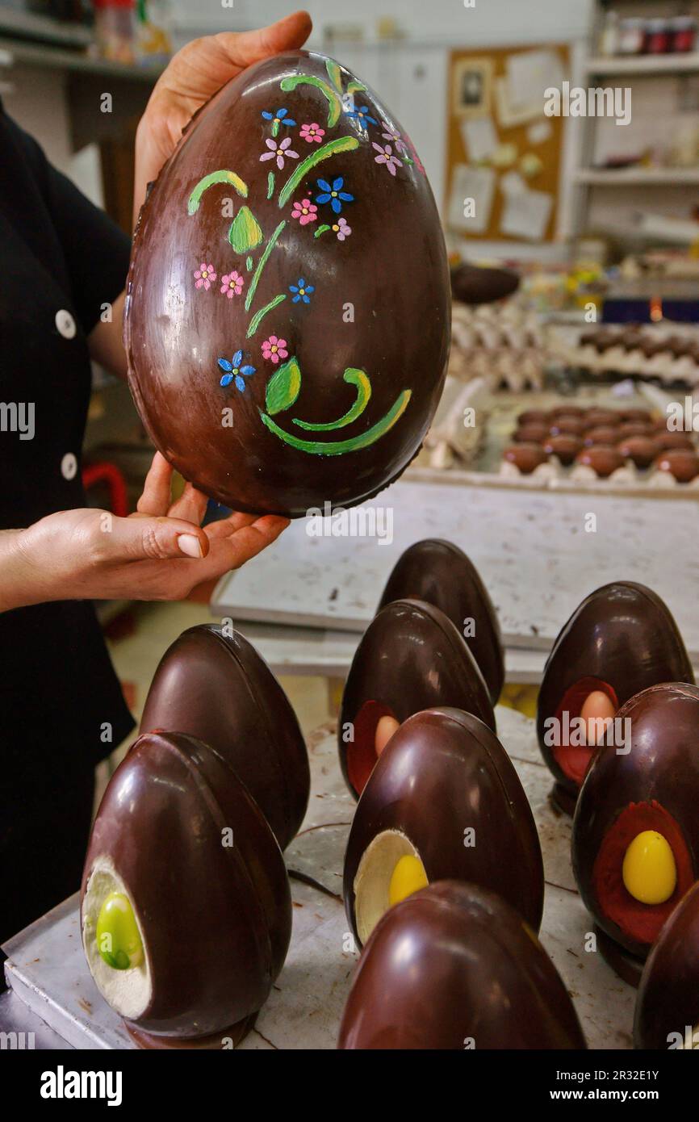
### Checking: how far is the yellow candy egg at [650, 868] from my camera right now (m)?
0.931 m

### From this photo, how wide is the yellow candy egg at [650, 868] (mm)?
36 mm

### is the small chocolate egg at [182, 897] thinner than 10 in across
yep

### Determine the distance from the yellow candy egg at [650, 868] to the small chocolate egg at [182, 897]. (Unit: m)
0.308 m

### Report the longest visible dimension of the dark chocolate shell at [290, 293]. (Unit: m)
0.307 m

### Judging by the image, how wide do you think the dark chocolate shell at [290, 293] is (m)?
0.213 m

